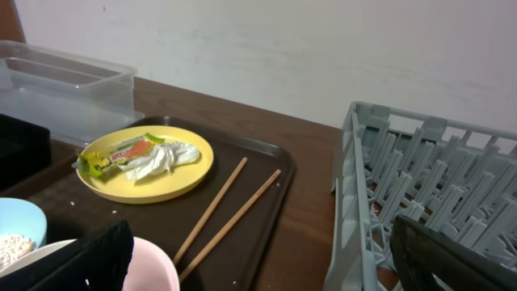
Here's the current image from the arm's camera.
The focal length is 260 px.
### Is the green-yellow wrapper at pixel x=117, y=155 positioned less than 20 in from the arm's fingertips? Answer yes or no.
yes

### Is the dark brown tray at pixel x=271, y=158 positioned less than 7 in from the arm's fingertips? Answer yes or no.
no

### Is the light blue bowl at pixel x=20, y=216 positioned less than 20 in from the arm's fingertips? Answer yes or no.
yes

### Is the pink bowl at pixel x=157, y=272 positioned less than 10 in from the arm's fingertips? Answer yes or no.
yes

### Is the crumpled white paper at pixel x=168, y=158 positioned less than 30 in from the arm's fingertips? Answer yes or no.
yes

